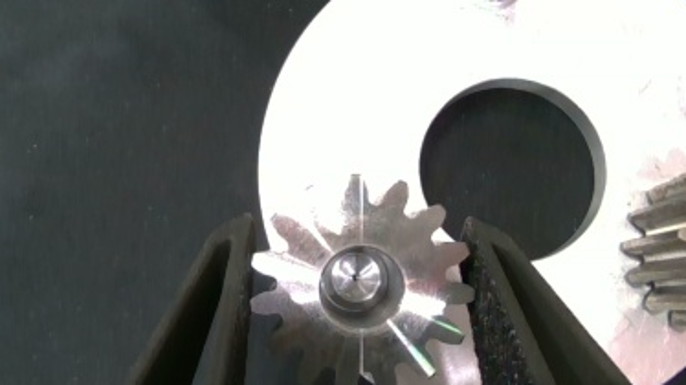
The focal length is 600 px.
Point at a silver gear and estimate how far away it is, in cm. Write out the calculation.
Location: (365, 290)
Edge pixels: (271, 338), (455, 242)
Apparent size = sqrt((455 - 271)^2 + (338 - 242)^2) = 208 px
Physical size: about 3.9 cm
Distance = focal length * physical size / apparent size = 600 * 3.9 / 208 = 11.2 cm
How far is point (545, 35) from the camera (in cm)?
15.9
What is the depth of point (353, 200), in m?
0.111
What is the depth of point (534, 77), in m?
0.158
